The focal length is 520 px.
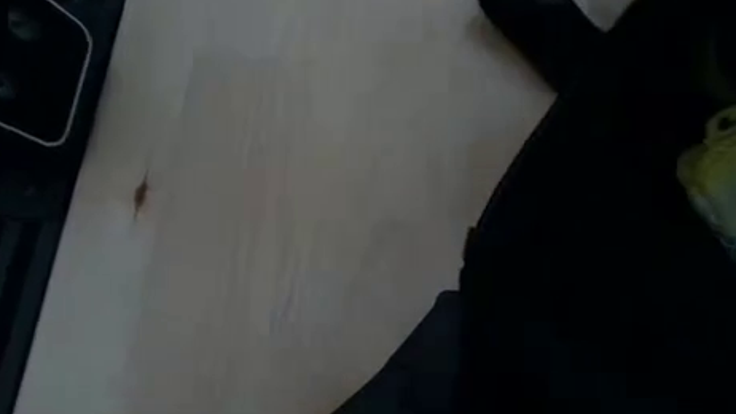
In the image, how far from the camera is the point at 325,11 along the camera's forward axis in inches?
7.04

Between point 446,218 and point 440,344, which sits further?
point 446,218

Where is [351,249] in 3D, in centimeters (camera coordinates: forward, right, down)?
(15.3, -0.5, 1.2)

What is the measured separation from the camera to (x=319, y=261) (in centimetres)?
15.4

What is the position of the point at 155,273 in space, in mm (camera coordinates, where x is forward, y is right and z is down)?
(165, -64, 20)

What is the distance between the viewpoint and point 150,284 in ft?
0.539

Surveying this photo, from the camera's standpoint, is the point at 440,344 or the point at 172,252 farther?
the point at 172,252

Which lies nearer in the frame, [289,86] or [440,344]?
[440,344]

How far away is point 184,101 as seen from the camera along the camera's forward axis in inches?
7.13

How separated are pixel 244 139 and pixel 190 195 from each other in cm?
2.4

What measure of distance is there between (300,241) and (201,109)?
58 mm

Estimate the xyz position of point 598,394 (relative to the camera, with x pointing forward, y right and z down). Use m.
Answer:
(0.062, 0.029, 0.024)

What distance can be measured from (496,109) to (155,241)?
0.112 meters

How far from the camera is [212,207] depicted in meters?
0.167

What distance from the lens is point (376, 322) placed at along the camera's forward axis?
14.5 cm

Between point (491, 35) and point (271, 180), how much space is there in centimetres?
8.2

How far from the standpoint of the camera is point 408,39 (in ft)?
0.554

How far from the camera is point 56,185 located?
0.180 meters

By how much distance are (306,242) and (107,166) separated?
7.4 centimetres

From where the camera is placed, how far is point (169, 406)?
0.497ft

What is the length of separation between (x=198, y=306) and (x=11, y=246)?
68 mm
